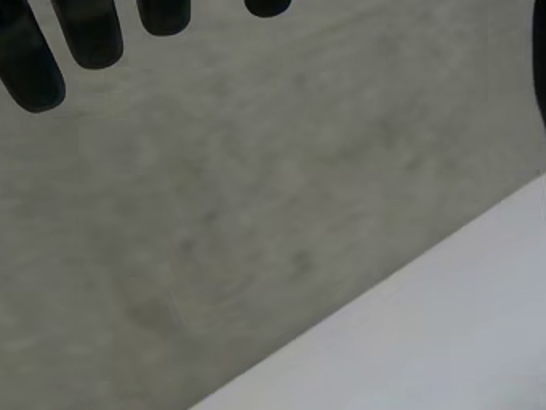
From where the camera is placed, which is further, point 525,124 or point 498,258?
point 525,124

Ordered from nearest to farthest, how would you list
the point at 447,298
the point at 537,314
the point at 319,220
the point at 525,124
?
the point at 537,314 → the point at 447,298 → the point at 319,220 → the point at 525,124

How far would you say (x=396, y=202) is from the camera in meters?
0.79

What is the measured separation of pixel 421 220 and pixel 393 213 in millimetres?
46

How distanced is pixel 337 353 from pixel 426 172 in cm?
31.2

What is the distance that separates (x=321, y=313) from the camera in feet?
2.39

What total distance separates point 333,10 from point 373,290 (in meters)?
0.34

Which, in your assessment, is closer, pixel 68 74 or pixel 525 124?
pixel 68 74

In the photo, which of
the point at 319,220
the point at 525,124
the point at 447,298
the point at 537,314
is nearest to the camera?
the point at 537,314

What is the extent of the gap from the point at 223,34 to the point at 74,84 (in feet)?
0.57

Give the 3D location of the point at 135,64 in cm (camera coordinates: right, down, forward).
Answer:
(-14.0, -14.2, 65.8)

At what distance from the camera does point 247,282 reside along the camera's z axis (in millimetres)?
691

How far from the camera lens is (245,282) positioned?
0.69 meters

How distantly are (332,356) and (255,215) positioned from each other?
18.5cm

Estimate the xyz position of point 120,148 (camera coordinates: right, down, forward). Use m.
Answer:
(-0.153, -0.056, 0.644)

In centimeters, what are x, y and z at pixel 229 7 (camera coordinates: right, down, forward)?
(-4.7, -21.7, 71.1)

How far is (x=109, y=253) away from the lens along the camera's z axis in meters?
0.63

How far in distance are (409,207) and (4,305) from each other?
483 millimetres

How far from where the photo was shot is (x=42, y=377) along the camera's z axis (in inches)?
23.20

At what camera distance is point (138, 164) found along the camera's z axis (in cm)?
65.0

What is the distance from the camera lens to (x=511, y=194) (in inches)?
34.54

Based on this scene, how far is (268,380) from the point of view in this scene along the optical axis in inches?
24.42
